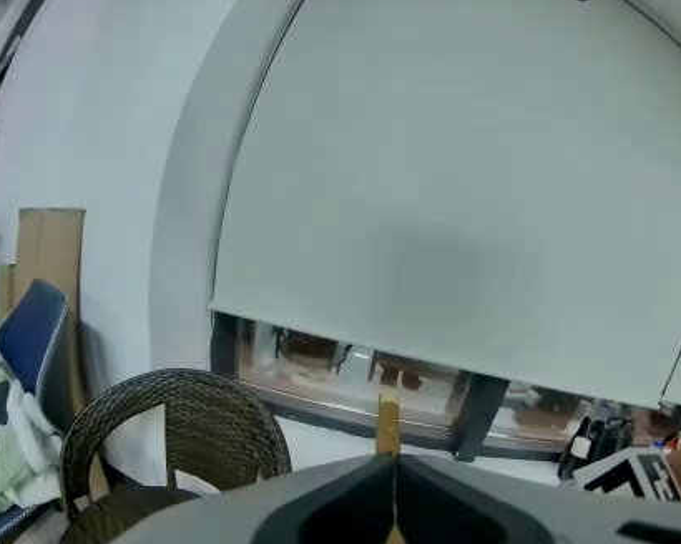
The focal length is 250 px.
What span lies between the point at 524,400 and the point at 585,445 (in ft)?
1.30

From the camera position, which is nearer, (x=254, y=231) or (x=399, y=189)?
(x=399, y=189)

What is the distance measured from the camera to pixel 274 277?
2.293ft

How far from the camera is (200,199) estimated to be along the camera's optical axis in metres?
0.65

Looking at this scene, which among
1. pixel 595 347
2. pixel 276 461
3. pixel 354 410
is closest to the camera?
pixel 276 461

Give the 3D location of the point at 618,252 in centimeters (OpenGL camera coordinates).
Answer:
(83.6, 11.7, -50.3)

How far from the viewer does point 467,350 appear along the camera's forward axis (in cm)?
60.2

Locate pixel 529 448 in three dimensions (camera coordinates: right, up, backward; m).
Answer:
(0.740, -0.684, -0.653)

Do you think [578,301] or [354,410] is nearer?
[578,301]

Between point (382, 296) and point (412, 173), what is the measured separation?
0.33 m

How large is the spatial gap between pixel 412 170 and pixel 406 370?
77.5cm

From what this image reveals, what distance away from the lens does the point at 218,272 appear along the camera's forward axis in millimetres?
733

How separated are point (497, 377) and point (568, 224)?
0.50 m

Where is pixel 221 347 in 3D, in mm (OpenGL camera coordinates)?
(-419, -244, -829)

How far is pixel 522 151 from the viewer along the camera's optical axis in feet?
1.86

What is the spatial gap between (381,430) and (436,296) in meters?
0.44

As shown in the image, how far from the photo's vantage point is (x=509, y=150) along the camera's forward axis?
22.59 inches

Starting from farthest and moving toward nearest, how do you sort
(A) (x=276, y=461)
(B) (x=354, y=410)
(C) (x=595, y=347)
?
(B) (x=354, y=410)
(C) (x=595, y=347)
(A) (x=276, y=461)

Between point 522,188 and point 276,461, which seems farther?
point 522,188

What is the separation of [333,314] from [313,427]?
0.45m

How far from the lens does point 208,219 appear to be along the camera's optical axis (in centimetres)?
69.1

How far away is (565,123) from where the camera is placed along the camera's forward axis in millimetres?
535

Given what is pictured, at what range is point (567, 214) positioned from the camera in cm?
54.2
